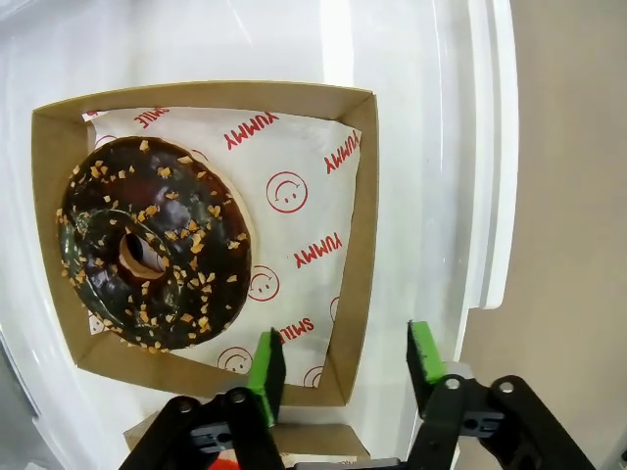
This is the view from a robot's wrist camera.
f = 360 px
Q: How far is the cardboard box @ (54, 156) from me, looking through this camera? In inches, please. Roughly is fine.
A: Approximately 5 in.
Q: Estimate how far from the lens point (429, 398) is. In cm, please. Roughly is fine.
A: Approximately 9 cm.
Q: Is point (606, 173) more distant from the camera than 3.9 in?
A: Yes.
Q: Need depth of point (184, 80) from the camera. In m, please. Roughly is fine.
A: Approximately 0.13 m.
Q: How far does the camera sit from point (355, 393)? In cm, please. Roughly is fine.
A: Approximately 18 cm.
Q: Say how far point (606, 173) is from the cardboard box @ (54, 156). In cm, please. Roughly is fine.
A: Approximately 29 cm.
